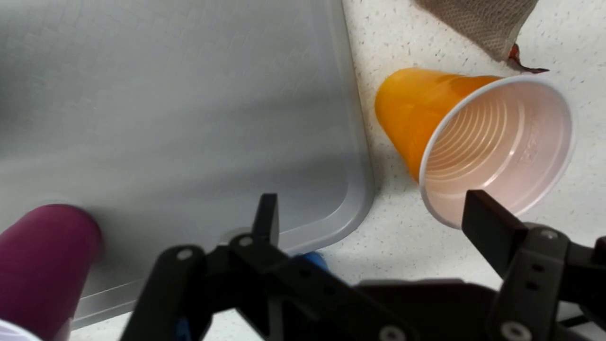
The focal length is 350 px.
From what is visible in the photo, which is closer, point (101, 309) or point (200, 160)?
point (200, 160)

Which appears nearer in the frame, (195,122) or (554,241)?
(554,241)

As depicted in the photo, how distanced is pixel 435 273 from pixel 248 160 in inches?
10.16

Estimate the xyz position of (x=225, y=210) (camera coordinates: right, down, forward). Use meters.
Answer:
(-0.072, 0.039, 0.306)

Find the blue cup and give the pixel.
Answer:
[316,258]

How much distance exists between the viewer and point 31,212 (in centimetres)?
26.6

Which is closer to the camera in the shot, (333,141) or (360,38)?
(360,38)

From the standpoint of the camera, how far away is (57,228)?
248 mm

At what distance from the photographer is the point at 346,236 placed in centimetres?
32.5

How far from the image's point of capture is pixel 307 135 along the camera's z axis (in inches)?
11.38

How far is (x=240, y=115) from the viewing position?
27.1 centimetres

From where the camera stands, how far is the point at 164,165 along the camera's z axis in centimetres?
27.7

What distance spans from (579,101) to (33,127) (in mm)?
459

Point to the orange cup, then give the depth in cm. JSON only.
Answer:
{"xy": [411, 103], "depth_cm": 21.9}

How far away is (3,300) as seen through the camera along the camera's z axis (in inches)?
7.14

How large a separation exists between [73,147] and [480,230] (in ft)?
0.902

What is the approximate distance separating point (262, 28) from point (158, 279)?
199mm

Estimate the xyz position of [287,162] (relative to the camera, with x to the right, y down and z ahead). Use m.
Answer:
(-0.016, -0.004, 0.296)

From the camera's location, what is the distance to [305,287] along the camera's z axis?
8.5 centimetres
